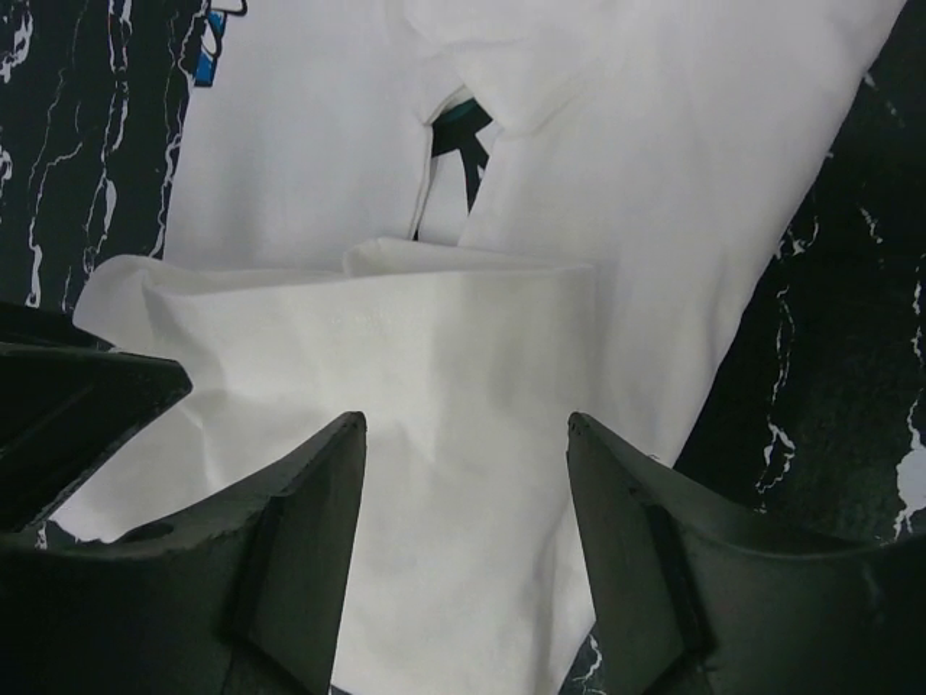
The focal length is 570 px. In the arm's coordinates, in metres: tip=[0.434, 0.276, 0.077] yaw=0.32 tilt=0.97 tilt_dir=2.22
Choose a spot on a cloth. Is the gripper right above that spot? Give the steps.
Cloth: pixel (457, 348)
Going straight down, the gripper lands at: (514, 415)
Offset right in the picture ≈ -0.019 m
Offset up in the picture ≈ 0.022 m
Picture right, in the arm's axes = (cos(yaw), sin(yaw)) = (cos(0.32), sin(0.32)) = (0.949, 0.315)
Picture up, in the arm's axes = (-sin(yaw), cos(yaw)) = (-0.315, 0.949)
Move = offset right × picture right + offset up × picture up = -0.019 × (0.949, 0.315) + 0.022 × (-0.315, 0.949) = (-0.025, 0.015) m
Target = tip + move = (0.434, 0.276) + (-0.025, 0.015) = (0.409, 0.291) m
Length of the move = √((-0.025)² + 0.015²) = 0.029 m
Lined up (within 0.02 m)? 0.029 ≥ 0.02, so no
